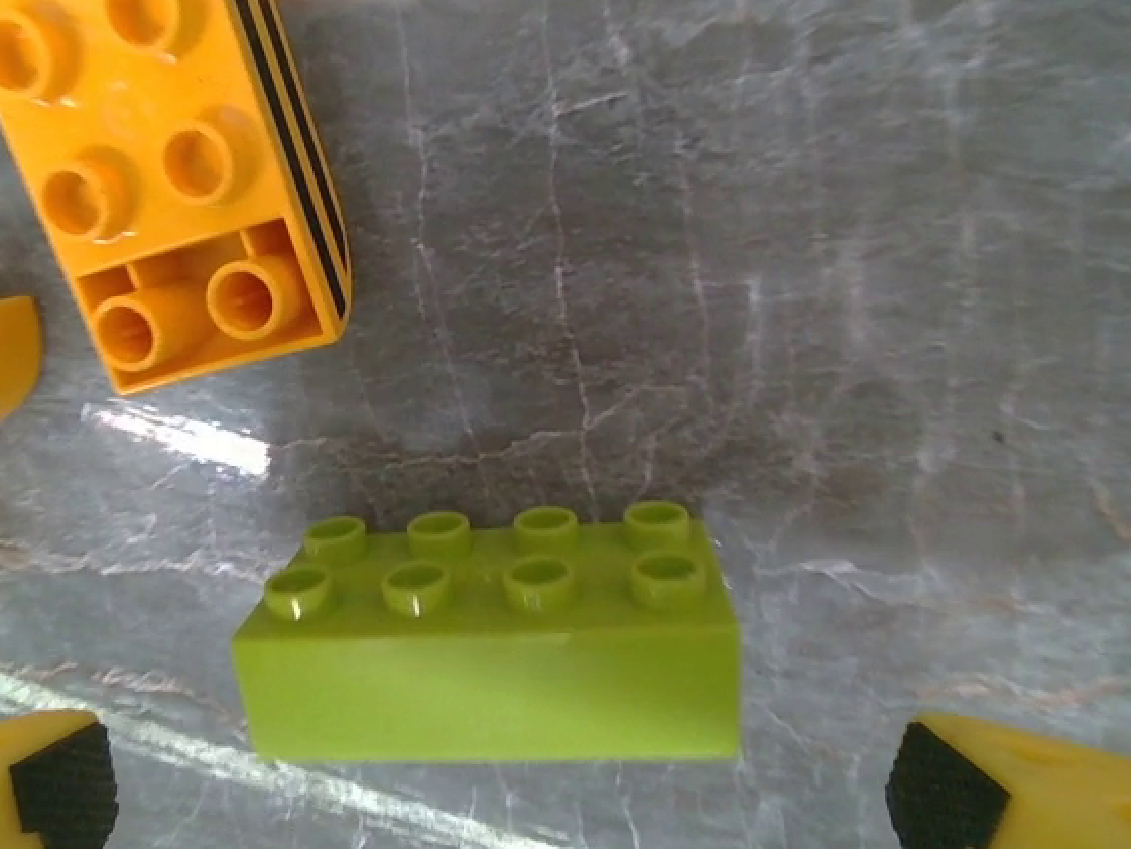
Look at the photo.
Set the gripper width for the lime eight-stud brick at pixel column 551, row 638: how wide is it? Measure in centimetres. Approximately 3.3 centimetres
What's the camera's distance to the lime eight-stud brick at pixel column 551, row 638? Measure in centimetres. Approximately 9.5 centimetres
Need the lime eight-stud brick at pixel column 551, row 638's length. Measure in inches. Approximately 2.5 inches
